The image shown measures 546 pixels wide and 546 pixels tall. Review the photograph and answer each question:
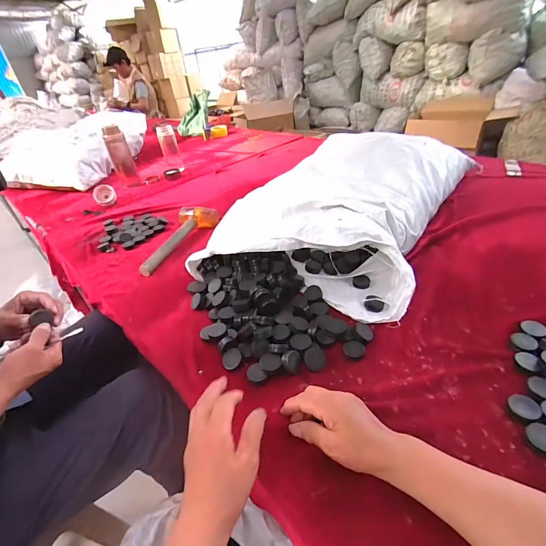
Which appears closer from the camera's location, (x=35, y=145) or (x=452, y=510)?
(x=452, y=510)

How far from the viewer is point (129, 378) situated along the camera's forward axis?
1.793 ft

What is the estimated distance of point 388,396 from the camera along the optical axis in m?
0.43

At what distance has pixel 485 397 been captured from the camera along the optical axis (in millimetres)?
414

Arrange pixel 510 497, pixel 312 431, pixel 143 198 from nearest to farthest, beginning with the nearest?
pixel 510 497 → pixel 312 431 → pixel 143 198

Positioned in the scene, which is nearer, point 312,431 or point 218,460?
point 218,460

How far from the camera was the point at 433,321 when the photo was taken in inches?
20.74

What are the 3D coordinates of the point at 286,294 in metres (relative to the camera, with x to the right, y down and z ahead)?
(0.026, 0.042, 0.616)

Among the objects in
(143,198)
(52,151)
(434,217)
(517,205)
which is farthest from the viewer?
(52,151)

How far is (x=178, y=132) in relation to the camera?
72.11 inches

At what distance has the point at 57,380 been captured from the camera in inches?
26.13

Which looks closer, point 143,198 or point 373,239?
point 373,239

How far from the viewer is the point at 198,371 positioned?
0.50 meters

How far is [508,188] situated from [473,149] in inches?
53.14

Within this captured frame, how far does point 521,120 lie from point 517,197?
1542 mm

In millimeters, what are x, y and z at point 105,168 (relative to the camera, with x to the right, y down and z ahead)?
(-724, -449, 1360)

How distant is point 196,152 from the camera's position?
155.1 centimetres

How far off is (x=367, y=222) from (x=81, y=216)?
0.99m

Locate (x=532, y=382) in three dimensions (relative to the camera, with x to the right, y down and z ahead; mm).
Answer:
(338, 143, 411)

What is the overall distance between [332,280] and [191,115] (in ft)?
5.23

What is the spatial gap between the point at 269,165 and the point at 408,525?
1173mm

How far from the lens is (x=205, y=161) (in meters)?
1.40

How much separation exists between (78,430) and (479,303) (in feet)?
2.24
